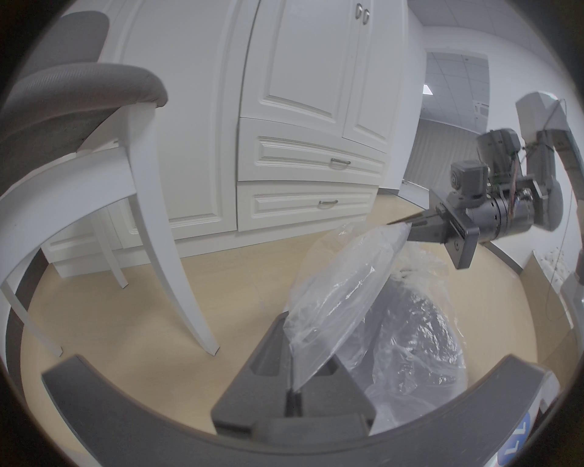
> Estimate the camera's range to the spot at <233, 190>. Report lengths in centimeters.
approximately 46.1 cm
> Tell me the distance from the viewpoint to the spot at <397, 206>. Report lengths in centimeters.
approximately 156.9 cm
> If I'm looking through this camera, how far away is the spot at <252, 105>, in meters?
approximately 0.352 m
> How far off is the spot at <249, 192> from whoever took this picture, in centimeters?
approximately 49.1 cm
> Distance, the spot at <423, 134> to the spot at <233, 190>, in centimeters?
approximately 719.0 cm
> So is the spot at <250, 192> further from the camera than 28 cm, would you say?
yes
